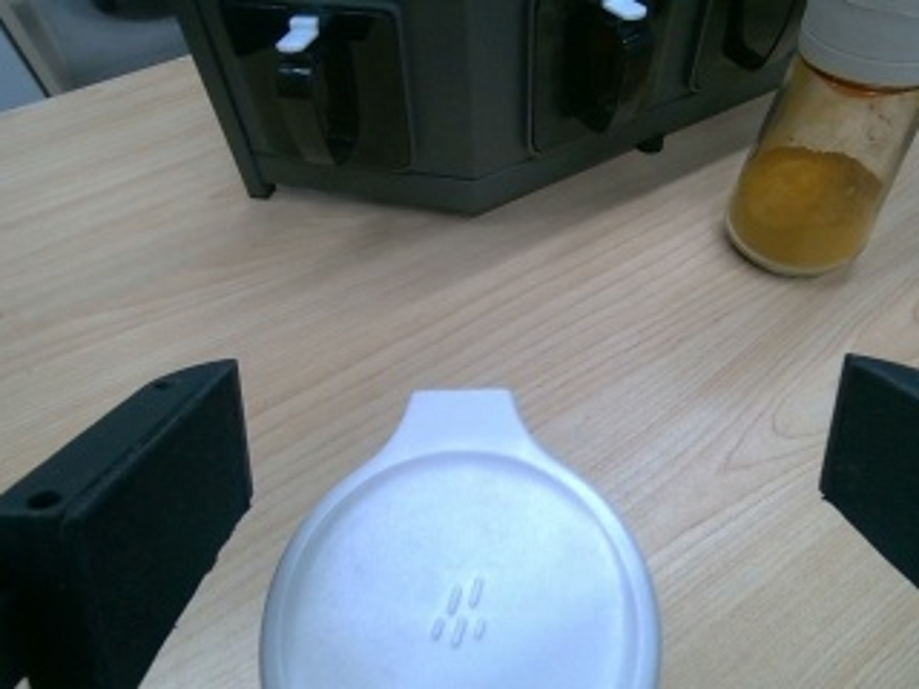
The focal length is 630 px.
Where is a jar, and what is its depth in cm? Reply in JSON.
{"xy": [880, 47], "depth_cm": 21.2}
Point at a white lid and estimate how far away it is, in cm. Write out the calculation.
Pixel: (460, 581)
Edges: (291, 539), (633, 539)
Size in pixels = 633 - 291 = 342 px
True size: about 5.2 cm
Distance from the camera = focal length * true size / size in pixels = 630 * 5.2 / 342 = 9.6 cm
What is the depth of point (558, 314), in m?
0.267
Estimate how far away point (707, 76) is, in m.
0.332
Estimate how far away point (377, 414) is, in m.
0.236
